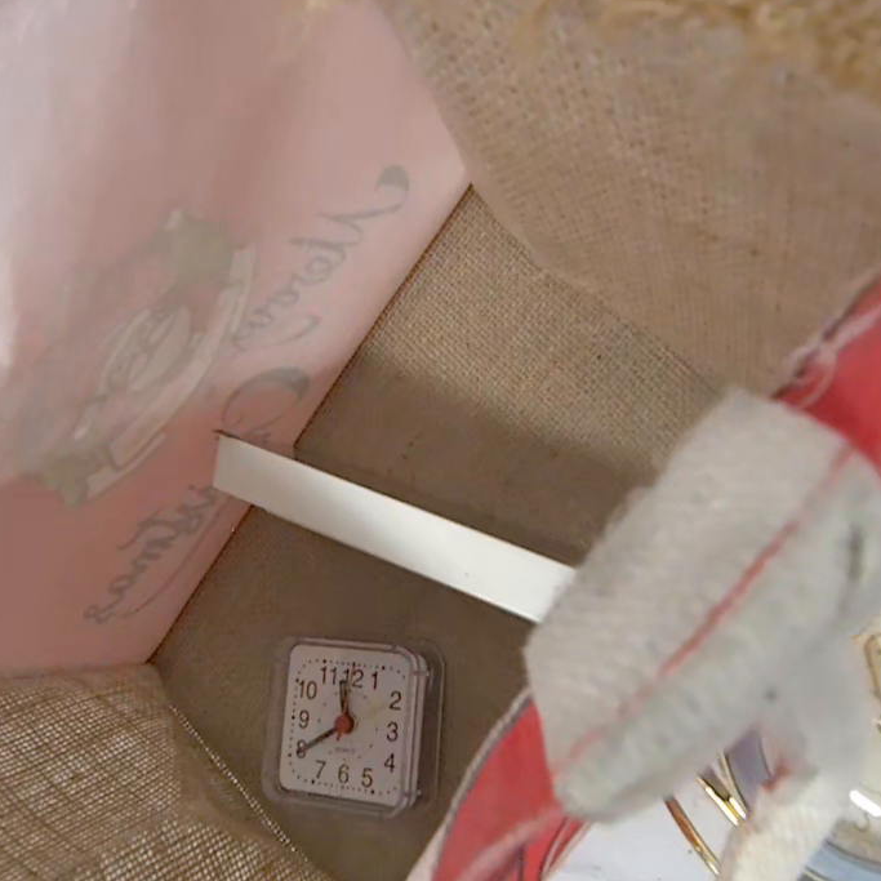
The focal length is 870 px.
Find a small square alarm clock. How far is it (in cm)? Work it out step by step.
Location: (352, 694)
Endpoints: (271, 718), (436, 735)
Apparent size = √((436 - 271)² + (735 - 718)²) = 166 px
True size ≈ 6.2 cm
Distance = focal length × true size / apparent size = 870 × 6.2 / 166 = 32.5 cm
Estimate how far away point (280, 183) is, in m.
0.245
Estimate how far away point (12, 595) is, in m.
0.267
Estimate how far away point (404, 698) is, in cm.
30.7
